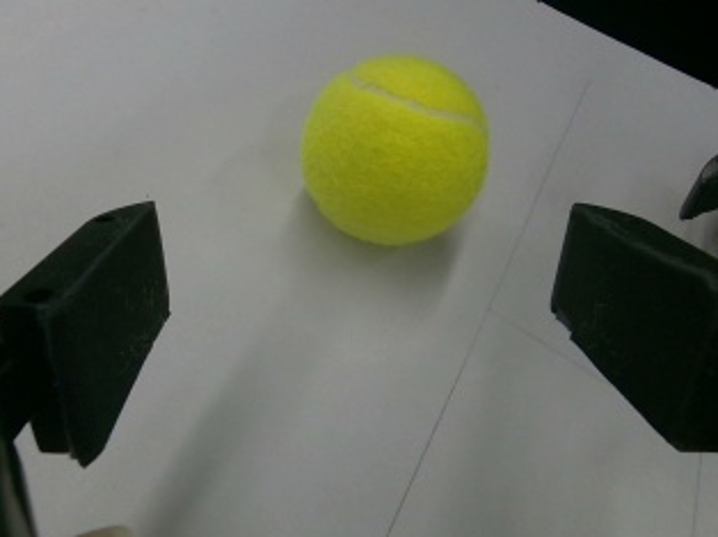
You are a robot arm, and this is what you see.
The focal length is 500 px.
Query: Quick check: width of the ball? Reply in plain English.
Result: The width across the ball works out to 62 mm.
